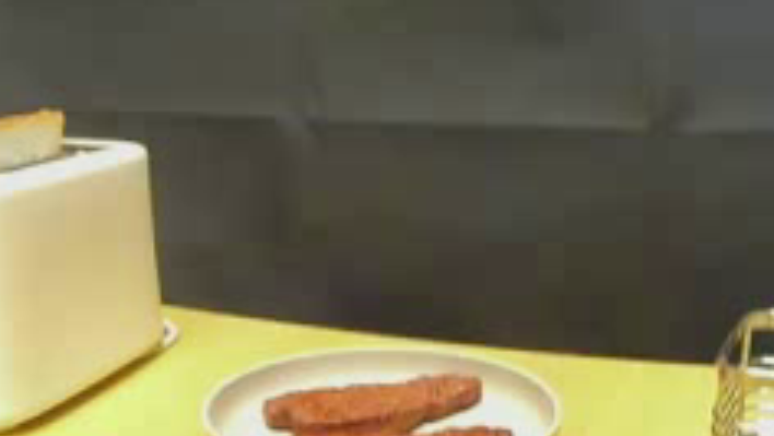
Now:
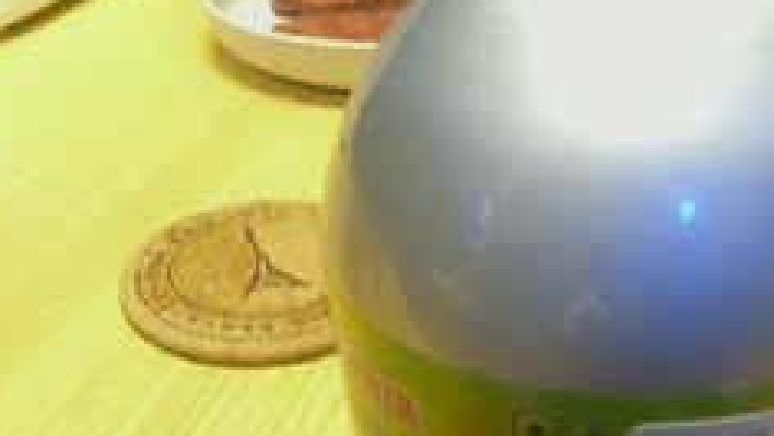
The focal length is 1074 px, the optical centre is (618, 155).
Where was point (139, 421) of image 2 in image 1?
out of view
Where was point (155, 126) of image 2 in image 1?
out of view
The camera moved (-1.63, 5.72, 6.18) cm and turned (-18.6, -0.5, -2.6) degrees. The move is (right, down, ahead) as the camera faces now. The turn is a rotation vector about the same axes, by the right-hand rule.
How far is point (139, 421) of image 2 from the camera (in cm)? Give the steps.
Match in image 1: out of view, so can't triangulate
Estimated depth: about 25.6 cm
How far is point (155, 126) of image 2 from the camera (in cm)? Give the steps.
Match in image 1: out of view, so can't triangulate
Estimated depth: about 41.4 cm
